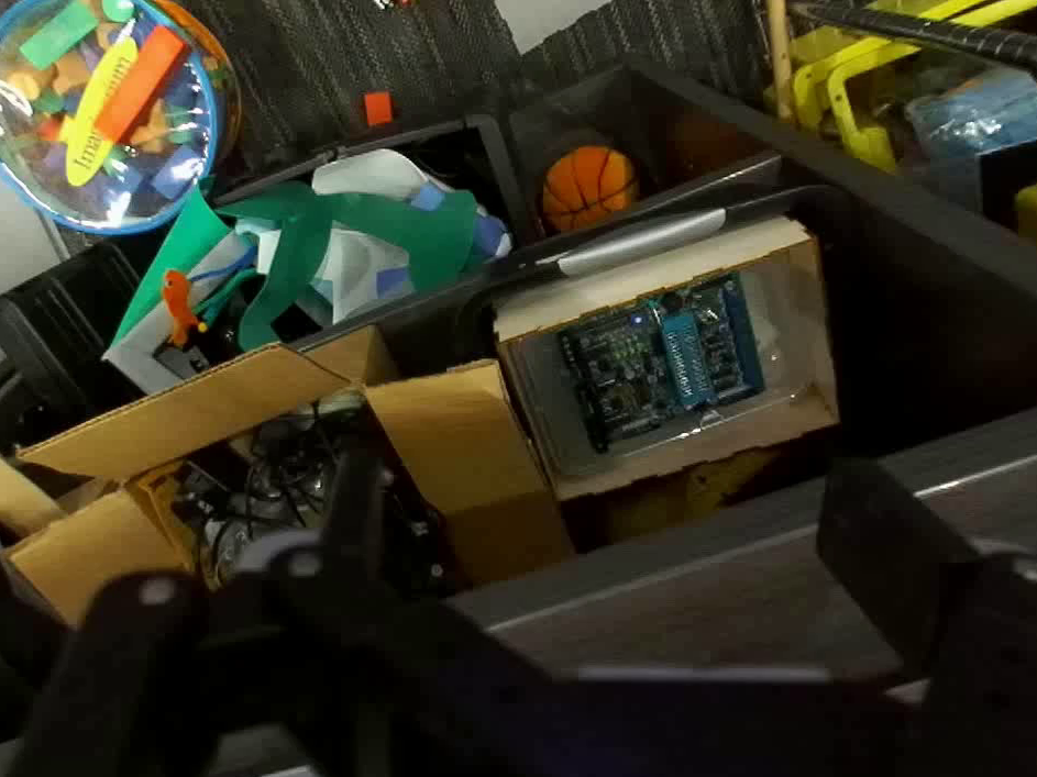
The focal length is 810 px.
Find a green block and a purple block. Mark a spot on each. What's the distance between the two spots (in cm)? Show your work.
Green block: at (46, 47), depth ≈ 98.2 cm
Purple block: at (169, 174), depth ≈ 104.1 cm
Gap across the image ≈ 18.9 cm
Depth gap = 104.1 - 98.2 = 5.9 cm
Straight-line distance = √(gap across the image² + depth gap²) = √(18.9² + 5.9²) = 19.8 cm
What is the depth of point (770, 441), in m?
0.547
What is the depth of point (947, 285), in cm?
40.5
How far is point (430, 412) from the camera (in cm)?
54.4
